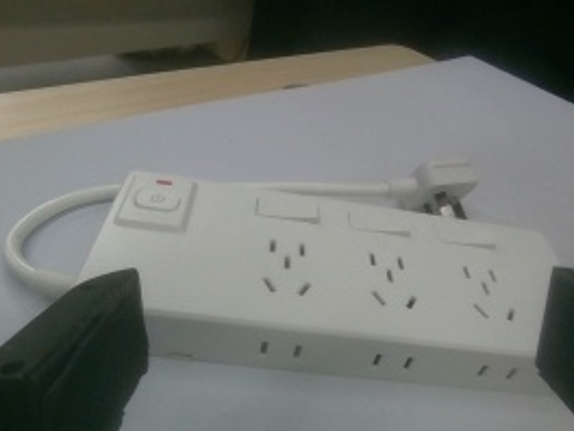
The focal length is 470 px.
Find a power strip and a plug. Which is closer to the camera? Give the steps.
Power strip: at (303, 284), depth ~ 18.7 cm
Plug: at (429, 192), depth ~ 26.3 cm
Comparison: 18.7 < 26.3
Answer: power strip
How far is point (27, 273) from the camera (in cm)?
18.4
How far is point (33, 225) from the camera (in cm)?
21.1
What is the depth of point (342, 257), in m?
0.20
